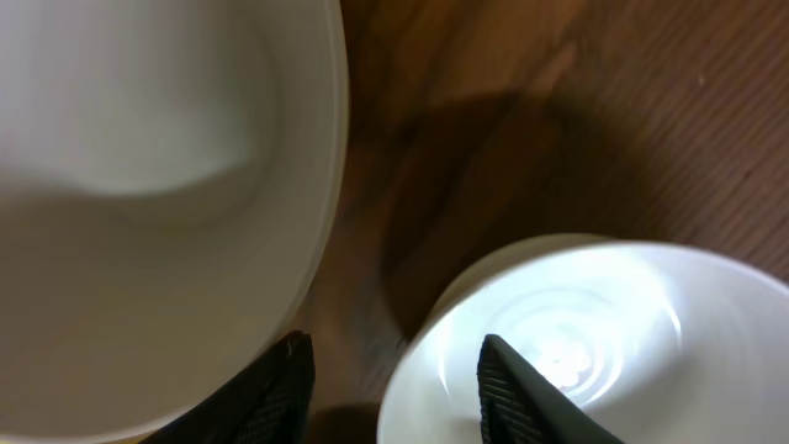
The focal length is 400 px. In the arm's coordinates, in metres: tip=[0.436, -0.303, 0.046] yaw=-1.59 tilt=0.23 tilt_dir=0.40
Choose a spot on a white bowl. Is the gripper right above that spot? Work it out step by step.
White bowl: pixel (645, 322)
Going straight down, the gripper lands at: (405, 284)
Gap right in the image ≈ 0.085 m
Gap up in the image ≈ -0.010 m
Image right, in the arm's axes = (cos(yaw), sin(yaw)) = (cos(-1.59), sin(-1.59)) = (-0.019, -1.000)
Image up, in the arm's axes = (-sin(yaw), cos(yaw)) = (1.000, -0.019)
Move = gap right × image right + gap up × image up = 0.085 × (-0.019, -1.000) + (-0.010) × (1.000, -0.019) = (-0.012, -0.085) m
Goal = tip + move = (0.436, -0.303) + (-0.012, -0.085) = (0.424, -0.388) m
Length of the move = √((-0.012)² + (-0.085)²) = 0.086 m
Lined up (within 0.02 m)? 0.086 ≥ 0.02, so no
